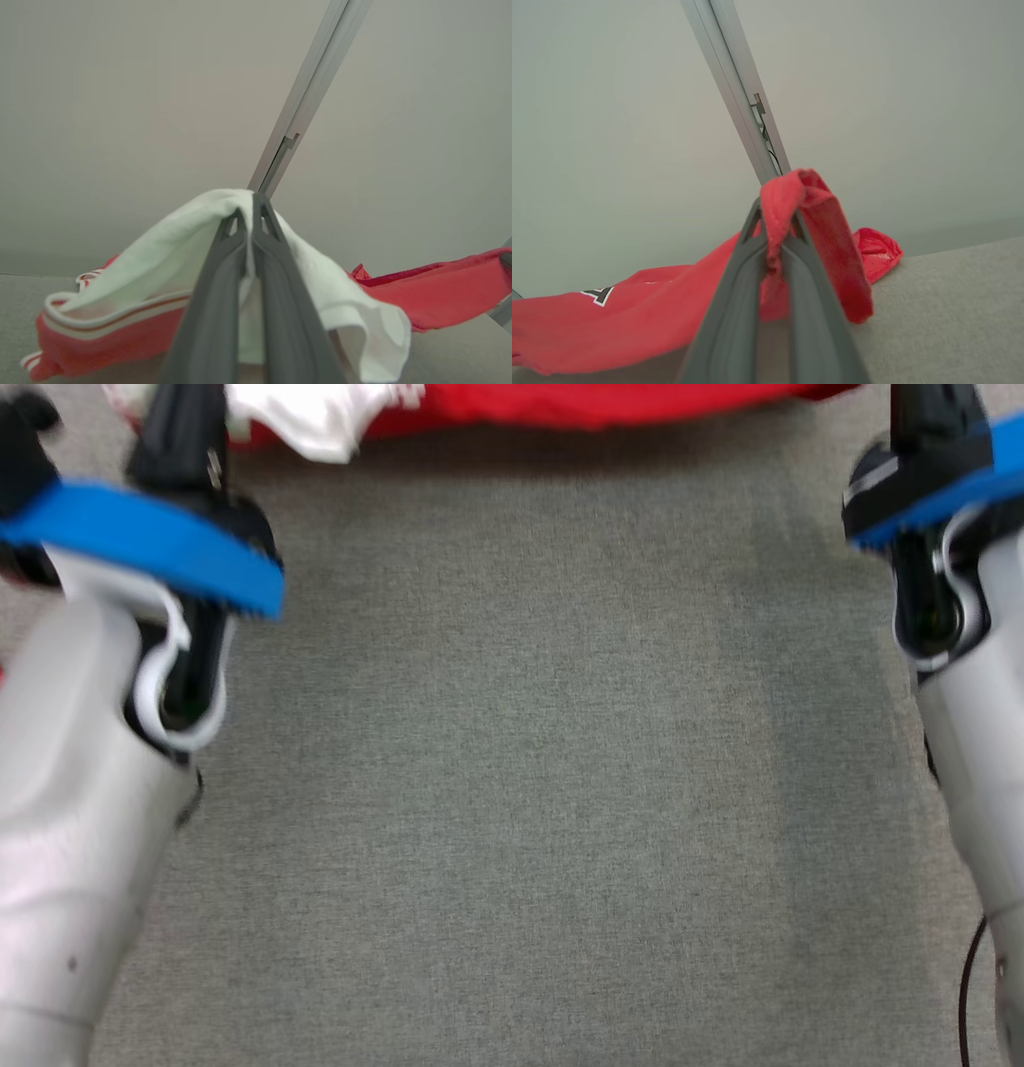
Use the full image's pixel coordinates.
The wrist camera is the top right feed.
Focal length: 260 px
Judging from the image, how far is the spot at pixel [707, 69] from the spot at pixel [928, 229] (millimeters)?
485mm
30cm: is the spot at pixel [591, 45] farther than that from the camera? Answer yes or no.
yes
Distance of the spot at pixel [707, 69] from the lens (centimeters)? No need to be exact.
39cm
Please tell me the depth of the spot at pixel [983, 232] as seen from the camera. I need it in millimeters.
473mm
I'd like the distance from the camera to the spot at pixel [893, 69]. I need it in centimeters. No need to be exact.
35cm
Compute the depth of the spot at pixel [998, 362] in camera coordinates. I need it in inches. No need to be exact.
6in
